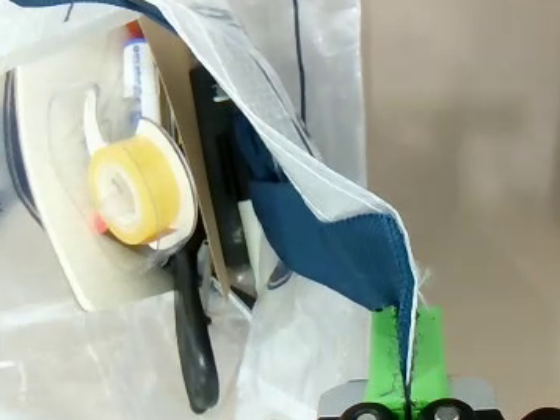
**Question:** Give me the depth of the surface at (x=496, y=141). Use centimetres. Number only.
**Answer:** 33.4

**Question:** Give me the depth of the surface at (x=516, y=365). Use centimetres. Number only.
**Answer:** 33.3

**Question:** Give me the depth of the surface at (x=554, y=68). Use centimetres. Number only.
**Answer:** 32.0

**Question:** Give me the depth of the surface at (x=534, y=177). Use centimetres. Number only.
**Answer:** 32.7

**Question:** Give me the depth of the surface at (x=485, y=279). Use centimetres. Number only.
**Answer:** 33.9

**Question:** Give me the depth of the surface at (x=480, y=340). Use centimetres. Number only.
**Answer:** 34.1

